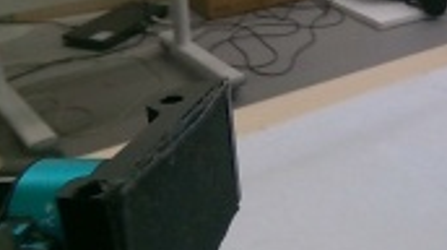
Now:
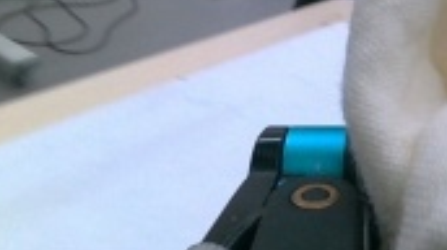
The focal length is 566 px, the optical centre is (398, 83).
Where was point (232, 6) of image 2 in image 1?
[395, 37]
